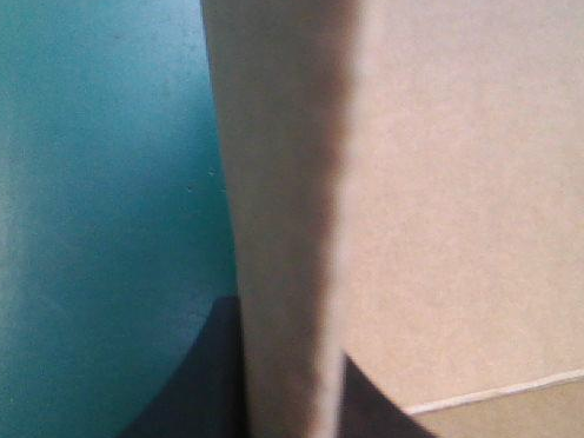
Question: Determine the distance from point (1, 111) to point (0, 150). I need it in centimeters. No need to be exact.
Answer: ~2 cm

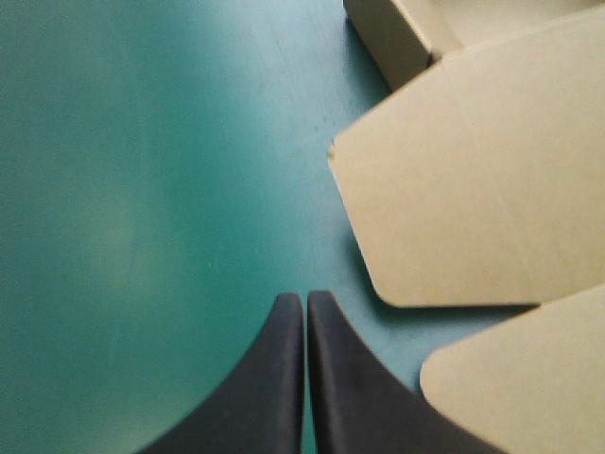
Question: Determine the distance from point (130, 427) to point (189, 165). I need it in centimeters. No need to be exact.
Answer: ~21 cm

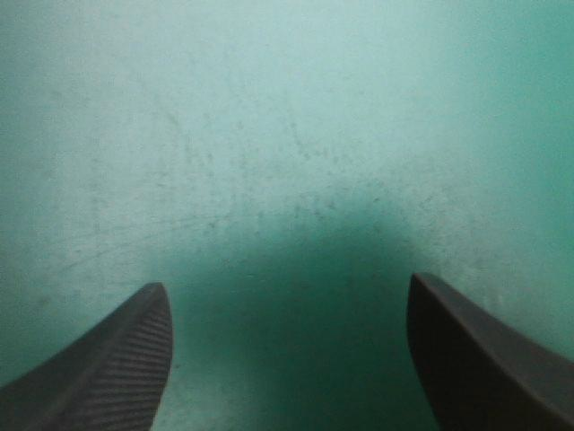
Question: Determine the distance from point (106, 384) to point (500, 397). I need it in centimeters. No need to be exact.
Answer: ~7 cm

